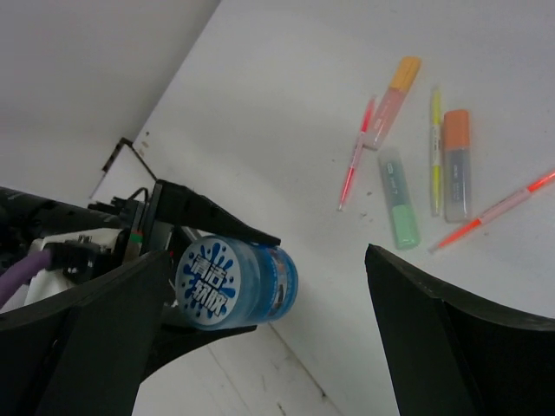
the thin yellow pen seen at [436, 190] lateral side relative to the gripper = right
the thin orange pen seen at [359, 145] left/right of gripper = right
gap fingertips the green marker seen at [403, 218] (cm) = 25.3
fingers to the thin orange pen seen at [359, 145] forward along the approach axis (cm) = 25.0
